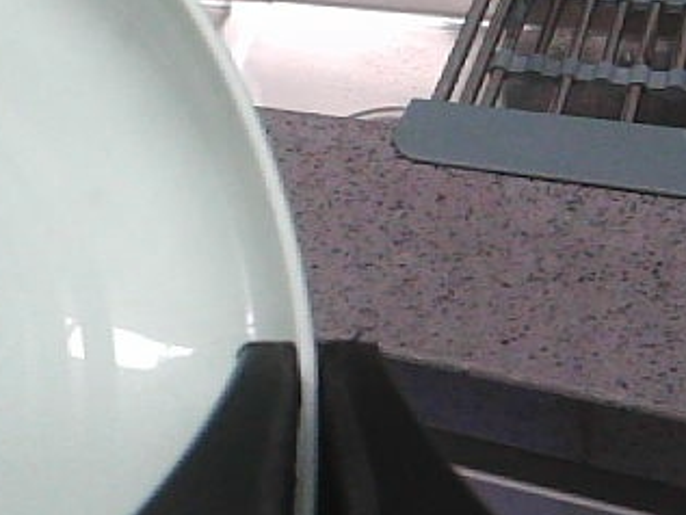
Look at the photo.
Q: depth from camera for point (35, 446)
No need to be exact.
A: 151 mm
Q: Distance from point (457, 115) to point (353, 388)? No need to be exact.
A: 327 mm
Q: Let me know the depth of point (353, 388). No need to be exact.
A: 104 mm
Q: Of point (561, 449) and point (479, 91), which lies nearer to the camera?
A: Point (561, 449)
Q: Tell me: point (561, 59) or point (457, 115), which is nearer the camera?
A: Point (457, 115)
